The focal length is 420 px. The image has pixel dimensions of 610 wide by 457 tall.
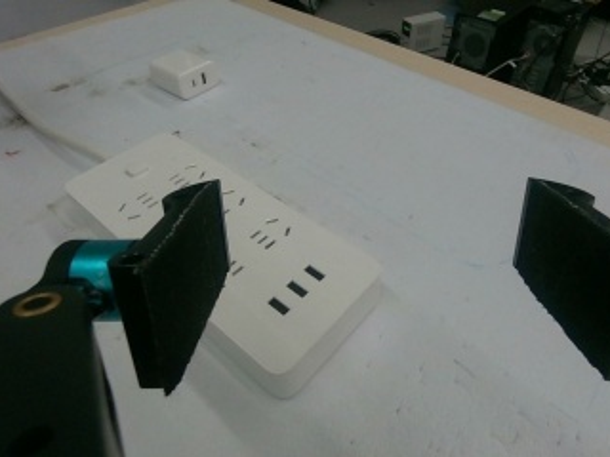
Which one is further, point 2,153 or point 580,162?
point 2,153

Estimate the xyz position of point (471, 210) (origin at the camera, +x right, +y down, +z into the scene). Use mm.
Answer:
(125, -14, 299)

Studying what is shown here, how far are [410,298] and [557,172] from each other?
0.599 ft

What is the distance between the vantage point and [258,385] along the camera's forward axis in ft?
0.72

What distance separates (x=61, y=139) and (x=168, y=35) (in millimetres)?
238

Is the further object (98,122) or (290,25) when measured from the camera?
(290,25)

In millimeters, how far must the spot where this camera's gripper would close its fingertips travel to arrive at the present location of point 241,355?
126

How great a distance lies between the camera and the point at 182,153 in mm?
315

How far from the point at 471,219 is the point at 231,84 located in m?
0.29

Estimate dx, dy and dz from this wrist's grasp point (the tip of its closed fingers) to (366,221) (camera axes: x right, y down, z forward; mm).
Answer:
(27, -11, 186)

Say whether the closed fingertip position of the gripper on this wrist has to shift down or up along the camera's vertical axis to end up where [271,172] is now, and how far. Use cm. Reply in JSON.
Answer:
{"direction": "up", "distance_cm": 5.2}

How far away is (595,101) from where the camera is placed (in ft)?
5.10

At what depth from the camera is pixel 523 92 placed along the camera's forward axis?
0.43 meters

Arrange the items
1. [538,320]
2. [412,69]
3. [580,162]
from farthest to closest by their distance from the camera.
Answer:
[412,69] → [580,162] → [538,320]

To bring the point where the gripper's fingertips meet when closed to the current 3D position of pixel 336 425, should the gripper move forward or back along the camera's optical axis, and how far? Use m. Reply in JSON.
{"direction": "forward", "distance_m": 0.092}

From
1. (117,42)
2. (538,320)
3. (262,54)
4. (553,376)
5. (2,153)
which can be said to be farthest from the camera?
(117,42)

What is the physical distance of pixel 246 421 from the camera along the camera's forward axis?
208mm

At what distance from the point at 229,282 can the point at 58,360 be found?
17.2 cm

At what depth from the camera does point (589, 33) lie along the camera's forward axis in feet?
6.21

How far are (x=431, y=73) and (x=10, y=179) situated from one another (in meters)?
0.42

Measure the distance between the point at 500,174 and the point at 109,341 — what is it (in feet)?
0.99

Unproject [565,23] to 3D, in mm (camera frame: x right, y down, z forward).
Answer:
(894, -705, 1341)

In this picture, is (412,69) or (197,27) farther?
(197,27)

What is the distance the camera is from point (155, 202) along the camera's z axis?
27.9 centimetres

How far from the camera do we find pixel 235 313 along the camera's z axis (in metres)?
0.22

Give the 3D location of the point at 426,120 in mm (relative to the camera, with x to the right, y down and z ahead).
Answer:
(115, -101, 381)

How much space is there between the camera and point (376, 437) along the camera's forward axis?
198 mm
